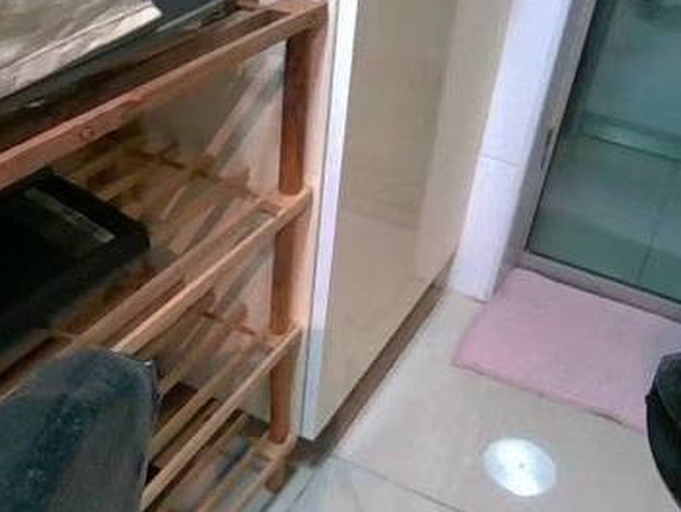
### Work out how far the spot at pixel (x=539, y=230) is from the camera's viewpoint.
58.8 in, roughly.

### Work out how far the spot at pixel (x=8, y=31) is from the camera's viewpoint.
16.3 in, roughly.

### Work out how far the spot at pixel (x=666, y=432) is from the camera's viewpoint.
3.7 in, roughly.

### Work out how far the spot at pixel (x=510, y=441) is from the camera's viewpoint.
42.8 in, roughly.

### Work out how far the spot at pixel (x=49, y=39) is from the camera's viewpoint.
17.3 in, roughly.

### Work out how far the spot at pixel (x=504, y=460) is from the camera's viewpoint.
41.5 in, roughly.

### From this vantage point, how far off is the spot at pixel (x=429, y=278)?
47.1 in, roughly.

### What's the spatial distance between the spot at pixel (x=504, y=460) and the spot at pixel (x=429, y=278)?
Roughly 11.8 in.

